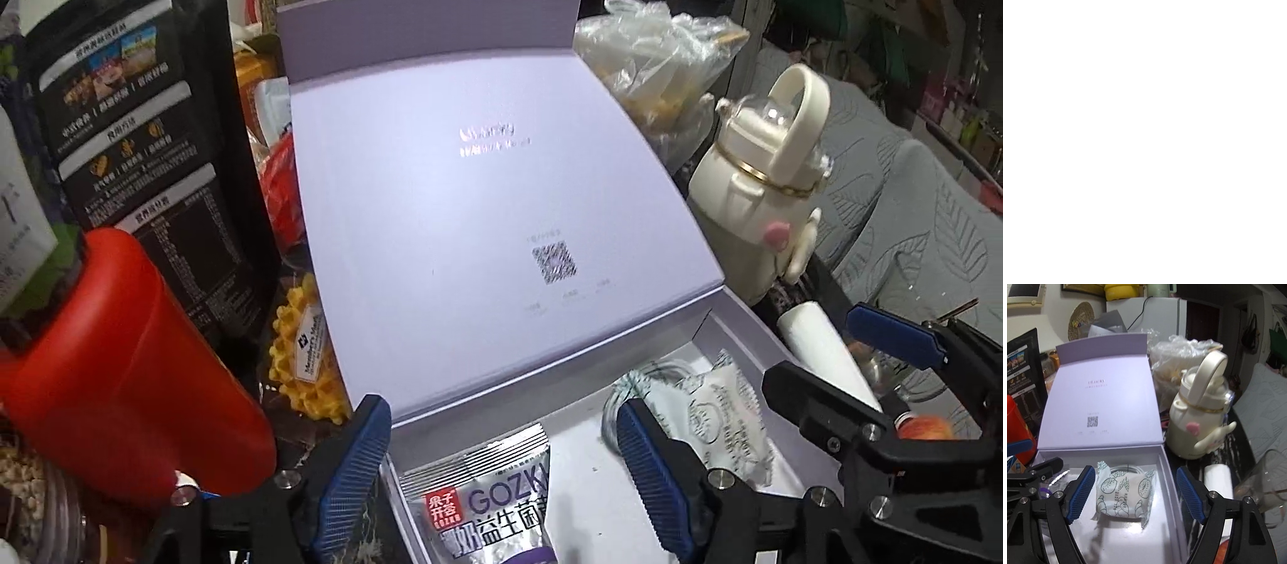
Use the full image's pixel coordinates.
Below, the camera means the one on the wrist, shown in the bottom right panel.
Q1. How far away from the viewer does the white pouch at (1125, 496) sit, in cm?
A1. 14.8 cm.

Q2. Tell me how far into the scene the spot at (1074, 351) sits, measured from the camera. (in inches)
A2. 9.9 in.

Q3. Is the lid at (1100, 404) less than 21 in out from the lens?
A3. Yes.

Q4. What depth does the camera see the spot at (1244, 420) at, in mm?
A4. 561 mm.

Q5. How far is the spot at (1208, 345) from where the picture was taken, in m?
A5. 0.251 m.

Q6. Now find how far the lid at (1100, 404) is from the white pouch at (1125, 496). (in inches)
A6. 6.1 in.

